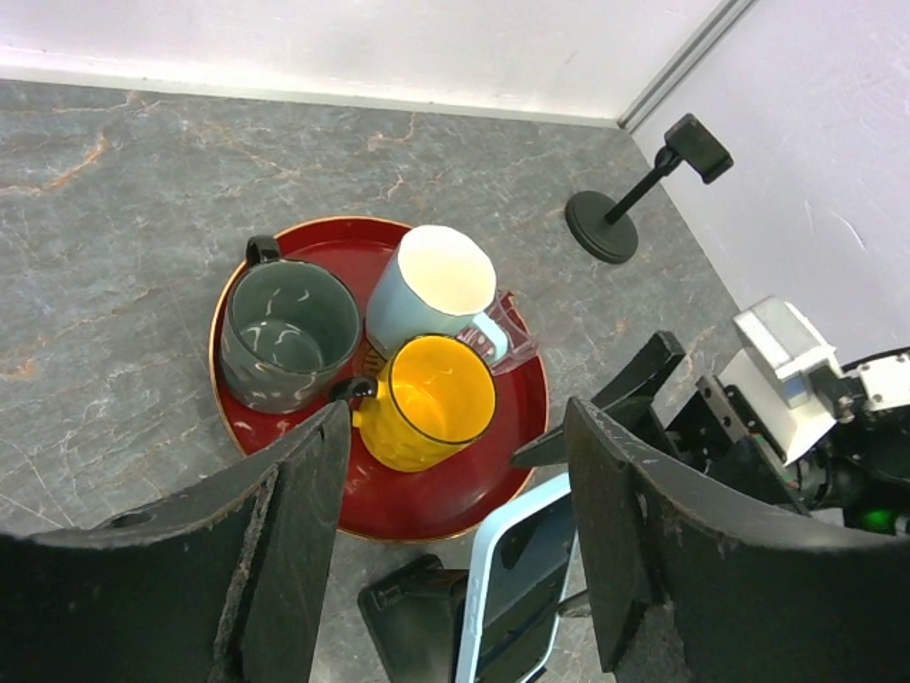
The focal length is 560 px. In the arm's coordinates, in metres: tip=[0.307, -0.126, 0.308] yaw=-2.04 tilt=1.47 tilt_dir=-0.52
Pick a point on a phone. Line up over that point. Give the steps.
Phone: pixel (526, 539)
Where the gripper would land: (269, 587)
Error right in the picture ≈ 0.095 m
Error up in the picture ≈ 0.003 m
Picture right, in the arm's axes = (cos(yaw), sin(yaw)) = (cos(-2.04), sin(-2.04)) = (-0.452, -0.892)
Picture up, in the arm's axes = (-sin(yaw), cos(yaw)) = (0.892, -0.452)
Move = error right × picture right + error up × picture up = 0.095 × (-0.452, -0.892) + 0.003 × (0.892, -0.452) = (-0.040, -0.086) m
New position = tip + move = (0.307, -0.126) + (-0.040, -0.086) = (0.267, -0.212) m
Length of the move = √((-0.040)² + (-0.086)²) = 0.095 m
Lined up to begin with (within 0.02 m)? 0.095 ≥ 0.02, so no
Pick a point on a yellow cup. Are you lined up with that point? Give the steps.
Yellow cup: pixel (428, 406)
Where the gripper would land: (269, 587)
Error right in the picture ≈ 0.104 m
Error up in the picture ≈ 0.151 m
Picture right, in the arm's axes = (cos(yaw), sin(yaw)) = (cos(-2.04), sin(-2.04)) = (-0.452, -0.892)
Picture up, in the arm's axes = (-sin(yaw), cos(yaw)) = (0.892, -0.452)
Move = error right × picture right + error up × picture up = 0.104 × (-0.452, -0.892) + 0.151 × (0.892, -0.452) = (0.088, -0.161) m
New position = tip + move = (0.307, -0.126) + (0.088, -0.161) = (0.395, -0.287) m
Length of the move = √(0.088² + (-0.161)²) = 0.183 m
Lined up (within 0.02 m)? 0.183 ≥ 0.02, so no
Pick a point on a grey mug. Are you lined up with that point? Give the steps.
Grey mug: pixel (292, 326)
Where the gripper would land: (269, 587)
Error right in the picture ≈ -0.023 m, after correcting for the viewing angle (in raw pixels, the point is right of the landing spot)
Error up in the picture ≈ 0.182 m
Picture right, in the arm's axes = (cos(yaw), sin(yaw)) = (cos(-2.04), sin(-2.04)) = (-0.452, -0.892)
Picture up, in the arm's axes = (-sin(yaw), cos(yaw)) = (0.892, -0.452)
Move = error right × picture right + error up × picture up = -0.023 × (-0.452, -0.892) + 0.182 × (0.892, -0.452) = (0.173, -0.062) m
New position = tip + move = (0.307, -0.126) + (0.173, -0.062) = (0.480, -0.188) m
Length of the move = √(0.173² + (-0.062)²) = 0.184 m
Lined up (within 0.02 m)? 0.184 ≥ 0.02, so no
